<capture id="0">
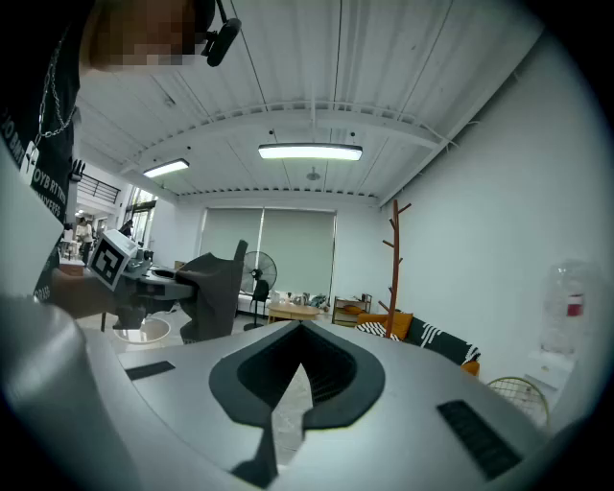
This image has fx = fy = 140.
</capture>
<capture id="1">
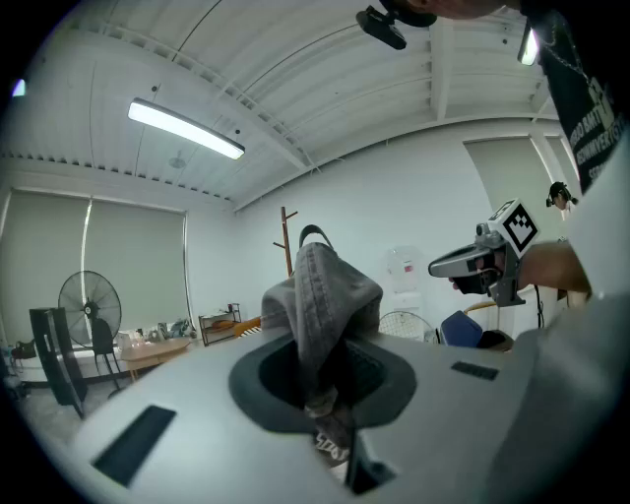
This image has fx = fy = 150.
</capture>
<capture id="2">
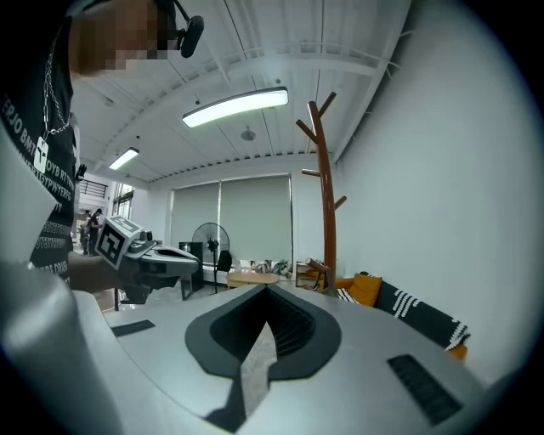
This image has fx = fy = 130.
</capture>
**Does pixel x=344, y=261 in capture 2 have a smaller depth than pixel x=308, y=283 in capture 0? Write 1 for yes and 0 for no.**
1

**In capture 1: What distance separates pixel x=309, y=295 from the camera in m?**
0.09 meters

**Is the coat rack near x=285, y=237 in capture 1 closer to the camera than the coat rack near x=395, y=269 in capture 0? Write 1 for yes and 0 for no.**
0

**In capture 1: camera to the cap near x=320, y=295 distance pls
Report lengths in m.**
0.09 meters

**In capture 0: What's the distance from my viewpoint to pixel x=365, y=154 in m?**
1.80 meters

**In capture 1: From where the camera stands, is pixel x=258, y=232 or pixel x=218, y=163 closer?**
pixel x=218, y=163

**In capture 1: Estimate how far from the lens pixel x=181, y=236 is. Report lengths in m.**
2.07 meters

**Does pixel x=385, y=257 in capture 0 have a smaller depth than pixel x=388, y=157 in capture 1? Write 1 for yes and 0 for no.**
0

